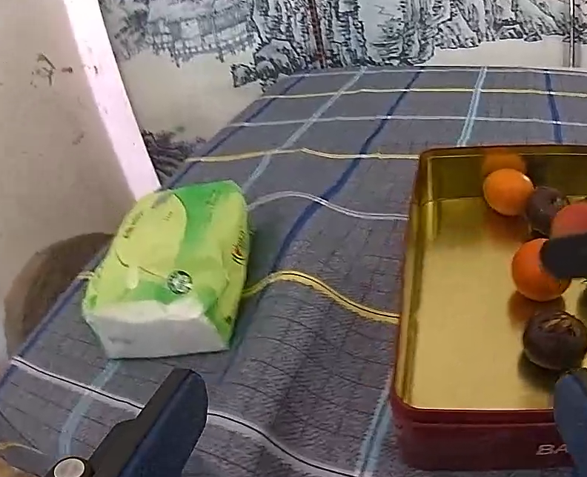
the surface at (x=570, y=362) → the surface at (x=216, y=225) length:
24.1 cm
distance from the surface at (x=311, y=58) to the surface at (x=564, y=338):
79.1 cm
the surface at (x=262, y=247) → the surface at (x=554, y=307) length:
21.7 cm
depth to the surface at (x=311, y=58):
86.7 cm
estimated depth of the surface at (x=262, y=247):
35.6 cm
